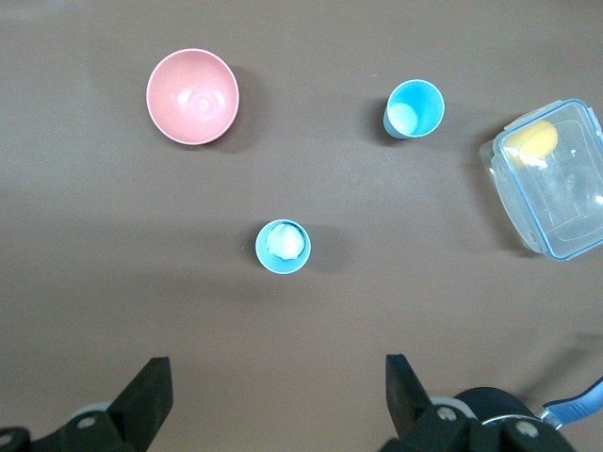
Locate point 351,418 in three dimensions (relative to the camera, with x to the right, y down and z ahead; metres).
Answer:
(0.081, 0.324, 0.614)

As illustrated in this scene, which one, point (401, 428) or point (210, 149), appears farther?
point (210, 149)

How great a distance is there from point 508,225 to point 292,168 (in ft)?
1.163

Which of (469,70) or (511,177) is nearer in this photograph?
(511,177)

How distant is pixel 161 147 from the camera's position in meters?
0.576

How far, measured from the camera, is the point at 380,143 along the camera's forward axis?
1.865 feet

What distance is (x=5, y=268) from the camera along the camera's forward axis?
1.973ft

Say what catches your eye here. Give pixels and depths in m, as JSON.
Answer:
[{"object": "black pot", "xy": [492, 403], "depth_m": 0.558}]

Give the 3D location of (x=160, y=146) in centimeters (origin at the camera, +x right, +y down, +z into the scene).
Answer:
(-22.7, -12.9, 57.6)

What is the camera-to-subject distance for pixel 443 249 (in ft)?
1.909

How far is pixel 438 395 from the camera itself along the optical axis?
1.992 ft

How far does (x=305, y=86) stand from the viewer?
562mm

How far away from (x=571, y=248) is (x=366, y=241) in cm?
29.7

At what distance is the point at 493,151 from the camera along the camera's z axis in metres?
0.521

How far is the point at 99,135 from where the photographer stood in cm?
57.6

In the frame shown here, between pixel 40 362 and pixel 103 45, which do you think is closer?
pixel 103 45

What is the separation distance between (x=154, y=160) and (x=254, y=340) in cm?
33.5

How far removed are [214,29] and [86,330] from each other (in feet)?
1.752
